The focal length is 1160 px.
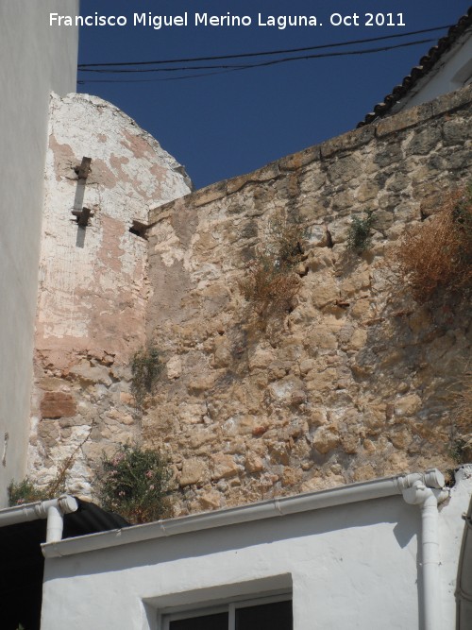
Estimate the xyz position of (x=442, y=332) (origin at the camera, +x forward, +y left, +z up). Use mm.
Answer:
(9344, -1660, -144)

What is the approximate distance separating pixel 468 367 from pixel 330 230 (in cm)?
206

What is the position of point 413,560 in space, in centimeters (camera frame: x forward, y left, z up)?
(626, -95, -132)

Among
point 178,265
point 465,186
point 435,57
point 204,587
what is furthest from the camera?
point 435,57

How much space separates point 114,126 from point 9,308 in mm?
3010

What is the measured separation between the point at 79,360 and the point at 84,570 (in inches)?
156

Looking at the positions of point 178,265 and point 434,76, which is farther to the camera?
point 434,76

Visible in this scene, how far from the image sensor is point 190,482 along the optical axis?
10.3 m

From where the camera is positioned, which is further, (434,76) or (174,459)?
(434,76)

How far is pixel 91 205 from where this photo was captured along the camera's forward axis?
11641 millimetres

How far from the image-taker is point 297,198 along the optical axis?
10812 mm

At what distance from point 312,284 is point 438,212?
131 cm

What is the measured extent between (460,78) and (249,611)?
9517 mm

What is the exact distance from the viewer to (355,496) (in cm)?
649

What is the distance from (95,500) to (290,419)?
1876 millimetres

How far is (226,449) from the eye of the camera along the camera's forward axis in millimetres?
10188

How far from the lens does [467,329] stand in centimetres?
920

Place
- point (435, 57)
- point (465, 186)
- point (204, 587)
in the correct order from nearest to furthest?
1. point (204, 587)
2. point (465, 186)
3. point (435, 57)

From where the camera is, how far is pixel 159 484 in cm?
1035

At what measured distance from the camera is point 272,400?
33.1 feet

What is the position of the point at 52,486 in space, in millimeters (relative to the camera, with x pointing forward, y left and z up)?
(10070, 1593, -1490)

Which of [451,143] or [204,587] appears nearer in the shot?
[204,587]

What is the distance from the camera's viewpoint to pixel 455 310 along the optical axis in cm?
934
